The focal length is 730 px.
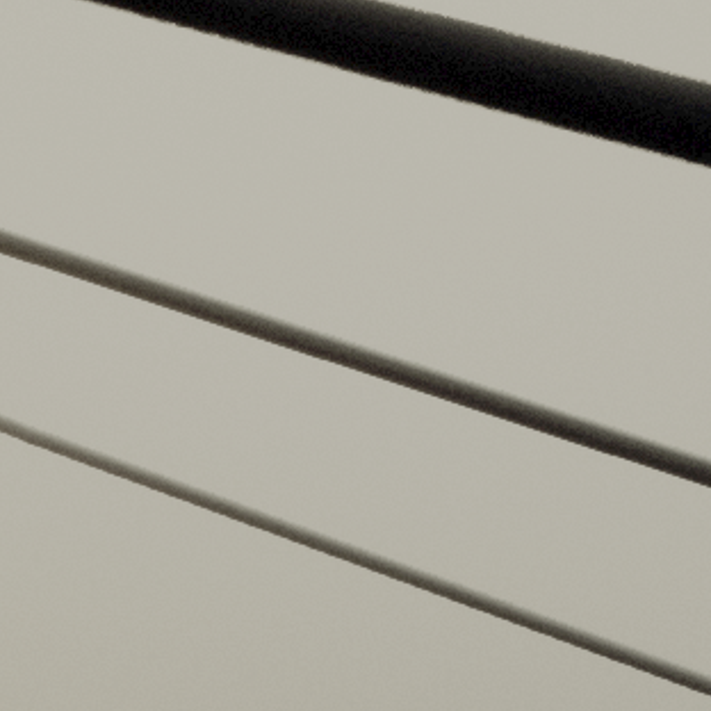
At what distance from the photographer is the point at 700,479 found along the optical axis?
184cm

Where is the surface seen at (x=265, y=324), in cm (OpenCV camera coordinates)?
(-25, -6, 205)

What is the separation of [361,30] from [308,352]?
136 centimetres

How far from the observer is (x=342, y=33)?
72cm

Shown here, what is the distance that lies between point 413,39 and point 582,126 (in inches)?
6.5

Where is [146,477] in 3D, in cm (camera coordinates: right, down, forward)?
(-94, 57, 320)

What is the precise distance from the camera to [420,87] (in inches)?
27.9

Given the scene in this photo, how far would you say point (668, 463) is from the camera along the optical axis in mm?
1855

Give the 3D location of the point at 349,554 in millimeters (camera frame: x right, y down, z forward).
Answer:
(-28, 873, 3024)

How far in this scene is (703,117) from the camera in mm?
657

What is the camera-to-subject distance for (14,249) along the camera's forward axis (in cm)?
221

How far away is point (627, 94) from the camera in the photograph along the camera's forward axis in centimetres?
67

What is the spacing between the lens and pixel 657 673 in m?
2.79

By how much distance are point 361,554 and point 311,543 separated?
23 cm

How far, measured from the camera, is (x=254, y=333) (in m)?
2.07
